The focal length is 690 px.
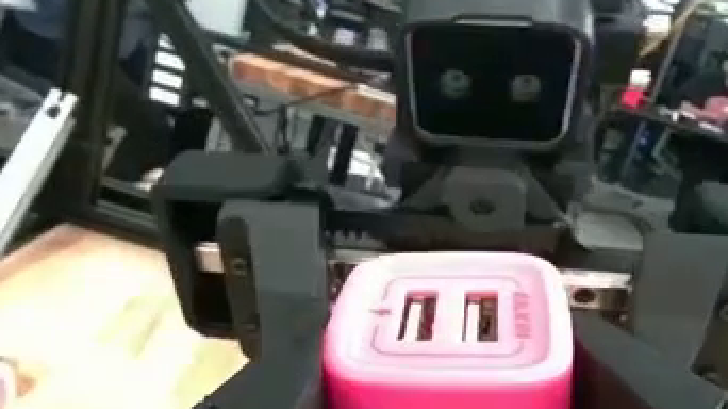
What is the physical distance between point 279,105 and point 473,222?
1.415 meters

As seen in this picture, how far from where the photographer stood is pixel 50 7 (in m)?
1.857

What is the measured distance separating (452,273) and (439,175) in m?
0.091

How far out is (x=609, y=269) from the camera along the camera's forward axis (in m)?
0.186

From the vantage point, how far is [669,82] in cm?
414.5

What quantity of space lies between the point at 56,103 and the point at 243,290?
42.0 cm

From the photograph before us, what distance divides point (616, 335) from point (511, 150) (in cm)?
9.9

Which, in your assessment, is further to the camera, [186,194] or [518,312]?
[186,194]

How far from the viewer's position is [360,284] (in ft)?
0.341

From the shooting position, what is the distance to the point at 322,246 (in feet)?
0.603

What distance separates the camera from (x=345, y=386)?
0.291ft

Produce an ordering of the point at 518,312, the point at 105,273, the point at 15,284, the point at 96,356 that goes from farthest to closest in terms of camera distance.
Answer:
the point at 105,273 → the point at 15,284 → the point at 96,356 → the point at 518,312

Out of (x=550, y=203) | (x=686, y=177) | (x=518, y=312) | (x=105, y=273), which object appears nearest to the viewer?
(x=518, y=312)

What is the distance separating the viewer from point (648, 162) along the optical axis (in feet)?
13.308

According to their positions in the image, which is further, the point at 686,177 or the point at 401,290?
the point at 686,177

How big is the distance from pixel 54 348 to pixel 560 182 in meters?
0.338

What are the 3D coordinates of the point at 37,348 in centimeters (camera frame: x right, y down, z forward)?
(-19.1, 8.4, 41.0)

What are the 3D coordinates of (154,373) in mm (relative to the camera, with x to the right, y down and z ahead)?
(-125, 101, 416)

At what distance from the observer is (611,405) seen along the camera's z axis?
7.9 centimetres

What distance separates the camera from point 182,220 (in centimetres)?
19.3

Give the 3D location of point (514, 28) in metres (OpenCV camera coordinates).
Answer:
(0.035, -0.041, 0.160)

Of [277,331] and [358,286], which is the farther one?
[277,331]

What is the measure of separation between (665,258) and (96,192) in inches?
19.82
